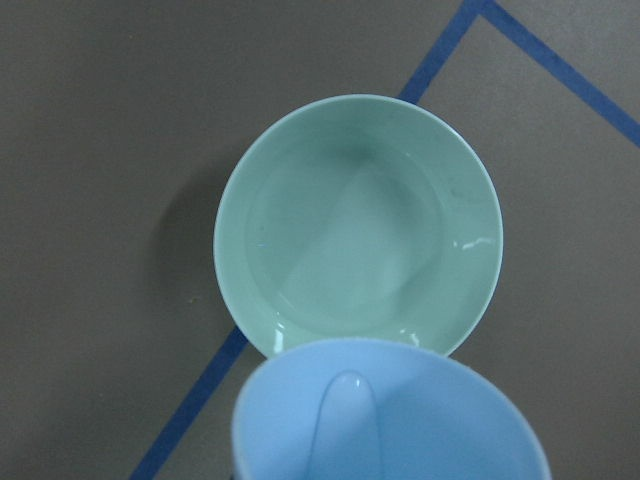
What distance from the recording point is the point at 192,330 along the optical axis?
0.23 m

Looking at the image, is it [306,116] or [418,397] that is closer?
[418,397]

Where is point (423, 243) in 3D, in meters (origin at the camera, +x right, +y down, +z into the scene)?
(0.052, 0.003, 0.231)

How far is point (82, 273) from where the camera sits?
0.22m

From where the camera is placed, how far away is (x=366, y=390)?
0.16 meters

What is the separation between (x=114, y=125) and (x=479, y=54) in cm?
18.3

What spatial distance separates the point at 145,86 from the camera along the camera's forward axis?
0.21 meters

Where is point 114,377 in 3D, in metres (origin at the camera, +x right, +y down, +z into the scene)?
(-0.100, 0.068, 0.223)

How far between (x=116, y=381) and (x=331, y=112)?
16.3 cm

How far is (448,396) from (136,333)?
14.8 cm

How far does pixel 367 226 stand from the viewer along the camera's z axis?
0.23 metres

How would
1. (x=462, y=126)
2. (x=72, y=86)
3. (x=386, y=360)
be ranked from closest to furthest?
1. (x=386, y=360)
2. (x=72, y=86)
3. (x=462, y=126)

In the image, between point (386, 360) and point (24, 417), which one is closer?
point (386, 360)

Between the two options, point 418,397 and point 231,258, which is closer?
point 418,397

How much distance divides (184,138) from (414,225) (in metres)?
0.12

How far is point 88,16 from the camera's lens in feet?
0.69

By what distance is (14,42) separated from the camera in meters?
0.21

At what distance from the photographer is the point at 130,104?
0.705 ft

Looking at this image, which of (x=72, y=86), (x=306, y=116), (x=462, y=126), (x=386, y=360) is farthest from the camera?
(x=462, y=126)

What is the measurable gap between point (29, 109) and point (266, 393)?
0.560 feet

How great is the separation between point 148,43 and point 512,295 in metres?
0.22

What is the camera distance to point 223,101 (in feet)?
0.72

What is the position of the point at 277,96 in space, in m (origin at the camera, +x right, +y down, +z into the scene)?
(-0.021, -0.069, 0.223)
